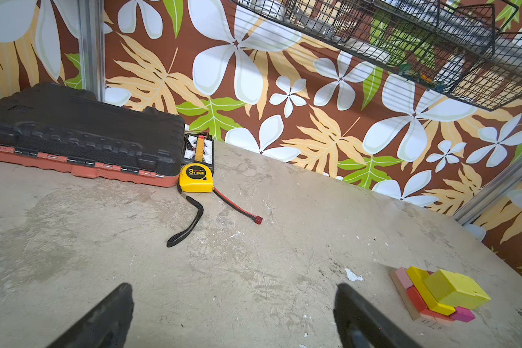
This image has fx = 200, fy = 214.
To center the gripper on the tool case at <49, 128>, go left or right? Left.
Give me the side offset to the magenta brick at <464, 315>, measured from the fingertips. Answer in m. 0.317 metres to the right.
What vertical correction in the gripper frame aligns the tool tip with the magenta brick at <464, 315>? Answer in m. 0.192 metres down.
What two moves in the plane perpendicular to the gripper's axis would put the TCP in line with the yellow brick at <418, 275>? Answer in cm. 28.3 centimetres to the right, 17.2 centimetres down.
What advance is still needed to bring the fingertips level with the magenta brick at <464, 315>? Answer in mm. Roughly 106 millimetres.
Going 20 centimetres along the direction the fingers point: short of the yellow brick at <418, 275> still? No.
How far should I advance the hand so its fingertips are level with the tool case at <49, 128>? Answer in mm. Roughly 220 millimetres.
